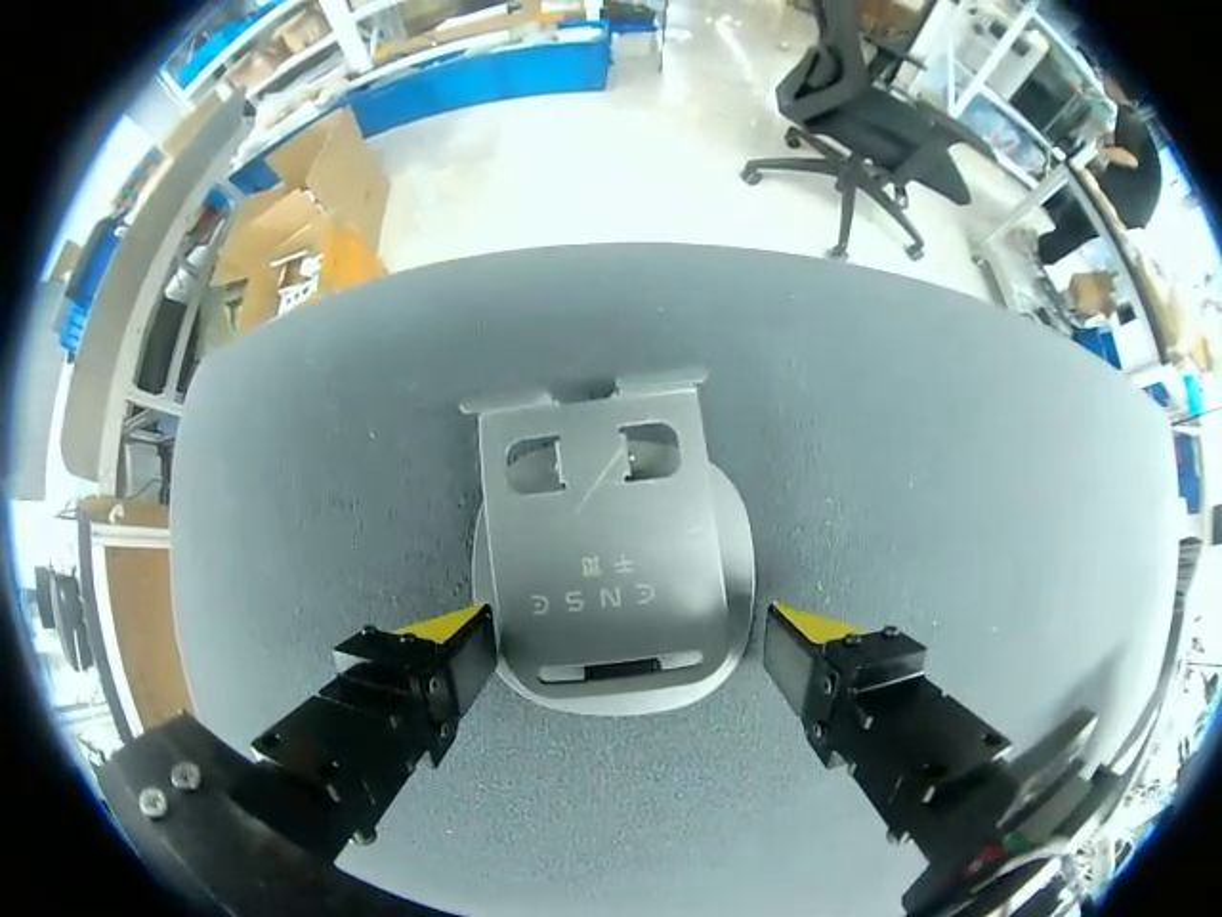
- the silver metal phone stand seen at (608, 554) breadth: 8.6 centimeters
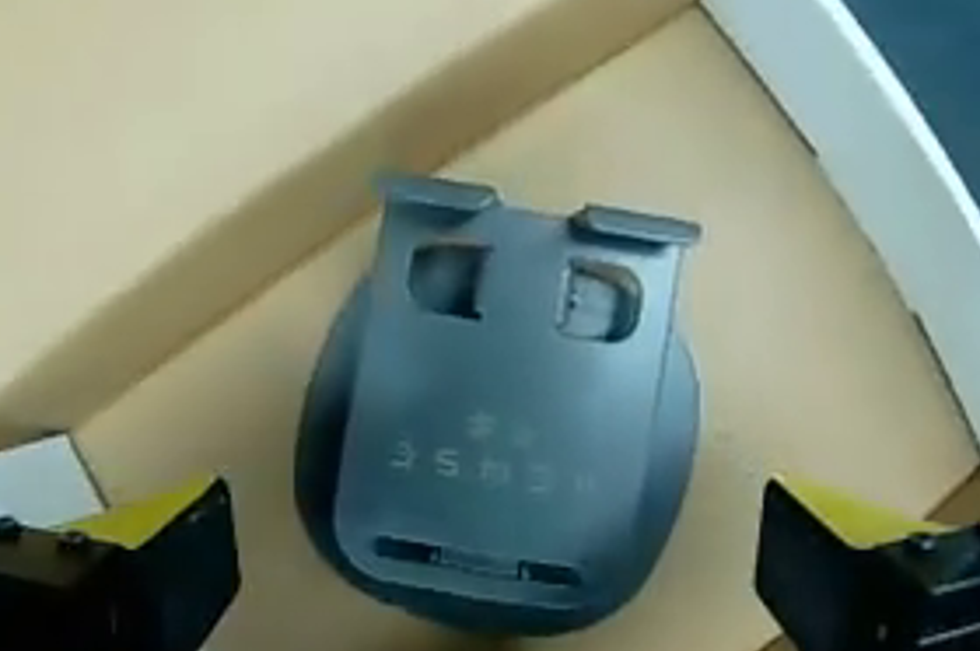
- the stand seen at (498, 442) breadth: 8.7 centimeters
